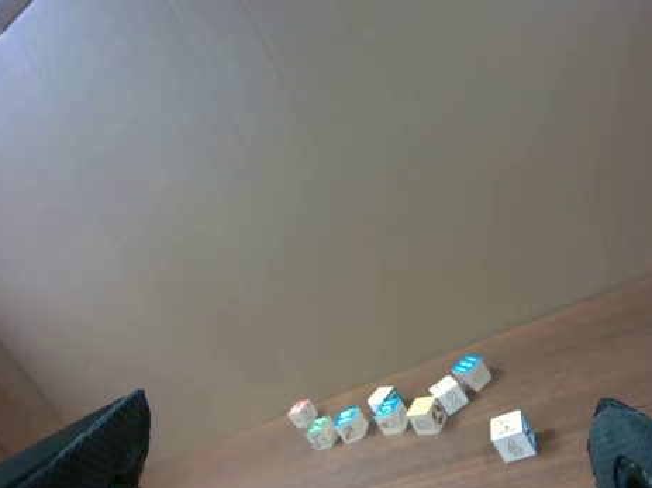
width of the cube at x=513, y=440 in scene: 0.037 m
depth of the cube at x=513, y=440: 0.408 m
